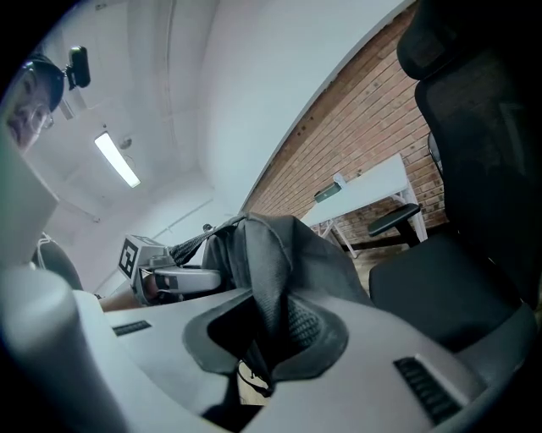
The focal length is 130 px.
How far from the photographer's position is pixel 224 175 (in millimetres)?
2213

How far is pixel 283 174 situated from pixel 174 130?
6.926ft

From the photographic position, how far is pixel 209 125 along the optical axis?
5.344 feet

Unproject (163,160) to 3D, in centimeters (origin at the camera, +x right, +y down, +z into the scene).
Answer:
(-219.8, -119.3, 199.5)

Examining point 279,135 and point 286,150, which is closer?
point 279,135

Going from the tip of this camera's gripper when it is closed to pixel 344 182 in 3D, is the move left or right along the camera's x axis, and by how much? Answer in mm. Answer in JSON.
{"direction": "right", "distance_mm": 562}

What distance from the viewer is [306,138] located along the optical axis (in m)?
1.013

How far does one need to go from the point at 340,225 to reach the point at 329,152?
75.6 cm

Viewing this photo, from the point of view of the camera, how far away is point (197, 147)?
7.658 ft

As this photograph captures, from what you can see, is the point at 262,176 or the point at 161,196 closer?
the point at 262,176

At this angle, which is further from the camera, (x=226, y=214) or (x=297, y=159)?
(x=226, y=214)

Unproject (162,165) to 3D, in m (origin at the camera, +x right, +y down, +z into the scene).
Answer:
(-2.285, -1.125, 2.074)

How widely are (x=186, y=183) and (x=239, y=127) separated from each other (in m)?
2.180

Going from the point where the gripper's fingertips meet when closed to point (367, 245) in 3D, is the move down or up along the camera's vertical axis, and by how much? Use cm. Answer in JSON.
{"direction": "down", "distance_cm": 22.9}

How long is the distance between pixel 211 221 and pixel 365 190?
2.883 metres

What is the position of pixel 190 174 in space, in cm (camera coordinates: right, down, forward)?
(-202.7, -110.7, 277.6)

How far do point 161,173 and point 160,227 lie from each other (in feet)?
3.921

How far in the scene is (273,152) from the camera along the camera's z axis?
4.037ft

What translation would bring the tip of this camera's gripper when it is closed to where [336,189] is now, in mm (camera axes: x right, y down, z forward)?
(522, -293, 835)

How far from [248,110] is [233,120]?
1.038ft

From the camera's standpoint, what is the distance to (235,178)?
2.043 meters

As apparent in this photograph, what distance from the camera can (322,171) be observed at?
1111 millimetres

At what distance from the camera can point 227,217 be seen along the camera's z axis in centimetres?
293.0

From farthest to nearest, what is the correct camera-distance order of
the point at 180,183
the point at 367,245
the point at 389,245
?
the point at 180,183 > the point at 367,245 > the point at 389,245

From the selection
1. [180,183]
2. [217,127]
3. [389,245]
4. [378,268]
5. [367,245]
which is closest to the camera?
[378,268]

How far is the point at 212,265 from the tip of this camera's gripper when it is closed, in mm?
109

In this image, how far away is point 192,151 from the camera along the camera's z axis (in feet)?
7.722
